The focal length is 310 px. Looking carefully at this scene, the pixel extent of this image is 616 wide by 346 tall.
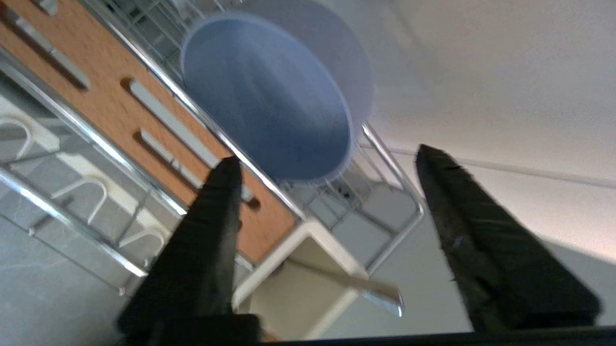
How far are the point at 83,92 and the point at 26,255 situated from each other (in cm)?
73.2

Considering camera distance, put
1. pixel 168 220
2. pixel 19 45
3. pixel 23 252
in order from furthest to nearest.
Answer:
pixel 23 252 → pixel 168 220 → pixel 19 45

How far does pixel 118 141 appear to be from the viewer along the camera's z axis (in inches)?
7.24

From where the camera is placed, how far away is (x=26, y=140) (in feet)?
0.800

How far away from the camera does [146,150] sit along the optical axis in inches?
7.49

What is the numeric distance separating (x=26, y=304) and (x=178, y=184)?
2.580 ft

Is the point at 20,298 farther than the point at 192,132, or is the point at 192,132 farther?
the point at 20,298

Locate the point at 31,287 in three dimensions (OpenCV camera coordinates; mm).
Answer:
(-615, 248, 690)

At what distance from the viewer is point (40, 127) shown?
24.7cm

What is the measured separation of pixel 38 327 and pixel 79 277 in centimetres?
14.1

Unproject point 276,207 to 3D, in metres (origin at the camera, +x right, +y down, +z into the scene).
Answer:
(-0.022, 0.022, 0.216)

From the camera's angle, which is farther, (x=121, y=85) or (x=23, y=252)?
(x=23, y=252)

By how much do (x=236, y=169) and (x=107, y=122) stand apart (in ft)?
0.356

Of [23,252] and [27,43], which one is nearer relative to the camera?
[27,43]

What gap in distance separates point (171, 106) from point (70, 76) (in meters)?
0.053

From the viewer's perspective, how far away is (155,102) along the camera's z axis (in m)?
0.187

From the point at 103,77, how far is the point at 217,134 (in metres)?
0.069

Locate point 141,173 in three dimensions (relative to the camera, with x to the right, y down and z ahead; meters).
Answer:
(-0.102, -0.002, 0.191)

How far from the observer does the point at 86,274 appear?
2.357 feet

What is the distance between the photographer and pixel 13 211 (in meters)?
0.650

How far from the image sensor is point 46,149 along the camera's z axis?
25.0 cm

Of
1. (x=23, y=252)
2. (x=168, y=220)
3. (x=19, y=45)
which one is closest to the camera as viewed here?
(x=19, y=45)

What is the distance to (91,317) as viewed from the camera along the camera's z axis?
73.7cm
